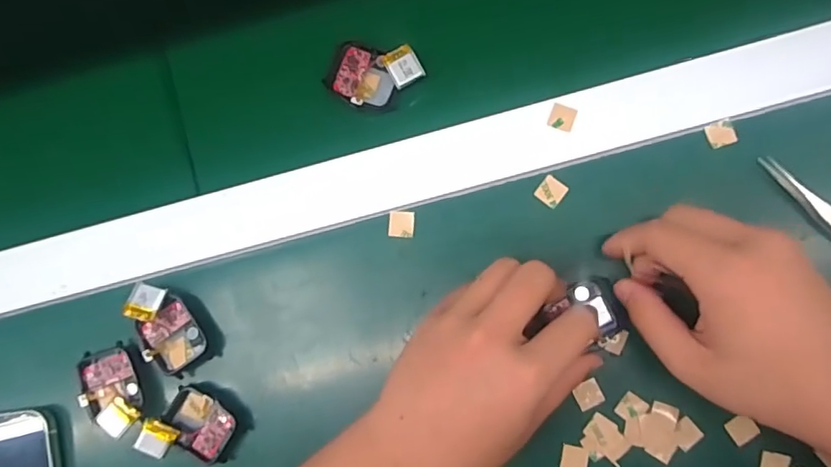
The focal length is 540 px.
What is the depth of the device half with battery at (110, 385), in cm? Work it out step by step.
Edge pixels: (116, 345), (116, 439)
Real span ≈ 5.7 cm
Span in pixels = 439 − 345 = 94 px
Distance from the camera = focal length × real span / span in pixels = 540 × 5.7 / 94 = 32.7 cm
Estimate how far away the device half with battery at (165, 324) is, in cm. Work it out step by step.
Edge pixels: (133, 285), (190, 366)
Real span ≈ 6.0 cm
Span in pixels = √((190 − 133)² + (366 − 285)²) = 99 px
Distance from the camera = focal length × real span / span in pixels = 540 × 6.0 / 99 = 32.7 cm
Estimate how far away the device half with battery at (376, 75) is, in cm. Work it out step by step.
Edge pixels: (331, 70), (426, 75)
Real span ≈ 5.8 cm
Span in pixels = √((426 − 331)² + (75 − 70)²) = 95 px
Distance from the camera = focal length × real span / span in pixels = 540 × 5.8 / 95 = 33.0 cm
